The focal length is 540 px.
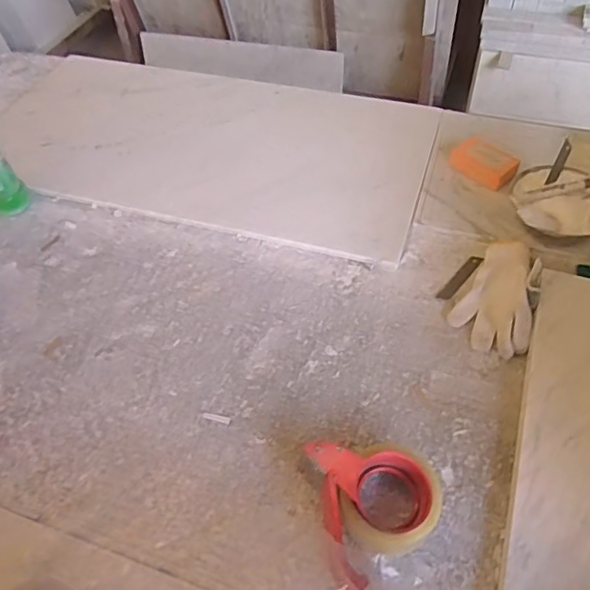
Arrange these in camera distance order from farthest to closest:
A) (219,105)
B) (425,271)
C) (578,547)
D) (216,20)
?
(216,20) → (219,105) → (425,271) → (578,547)

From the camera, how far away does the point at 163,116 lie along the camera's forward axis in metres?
1.066

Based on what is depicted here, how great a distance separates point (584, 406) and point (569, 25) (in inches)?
62.20

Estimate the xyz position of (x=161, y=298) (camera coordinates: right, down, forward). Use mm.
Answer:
(-190, 5, 774)

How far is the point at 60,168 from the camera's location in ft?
3.188

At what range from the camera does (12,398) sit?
0.691 metres

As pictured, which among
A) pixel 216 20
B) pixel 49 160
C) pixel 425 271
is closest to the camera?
pixel 425 271

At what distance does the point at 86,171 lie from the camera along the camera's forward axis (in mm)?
975

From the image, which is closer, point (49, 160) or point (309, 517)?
point (309, 517)

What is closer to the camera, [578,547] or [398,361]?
[578,547]

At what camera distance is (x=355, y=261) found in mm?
796

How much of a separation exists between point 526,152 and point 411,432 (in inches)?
22.80

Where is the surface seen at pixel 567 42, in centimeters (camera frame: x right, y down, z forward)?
(87.8, -81.4, 172.6)

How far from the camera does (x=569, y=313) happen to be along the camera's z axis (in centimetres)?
69.5

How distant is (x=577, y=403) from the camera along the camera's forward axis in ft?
2.027

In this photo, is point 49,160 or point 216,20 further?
point 216,20

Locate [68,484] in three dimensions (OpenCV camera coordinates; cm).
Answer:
(-25.5, 21.4, 61.8)

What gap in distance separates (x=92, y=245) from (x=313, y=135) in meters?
0.443

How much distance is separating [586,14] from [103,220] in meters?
1.691

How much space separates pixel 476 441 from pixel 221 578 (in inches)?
12.28

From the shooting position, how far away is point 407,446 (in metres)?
0.616

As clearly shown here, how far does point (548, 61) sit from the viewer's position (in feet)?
5.762

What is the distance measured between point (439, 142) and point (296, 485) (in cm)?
64.1
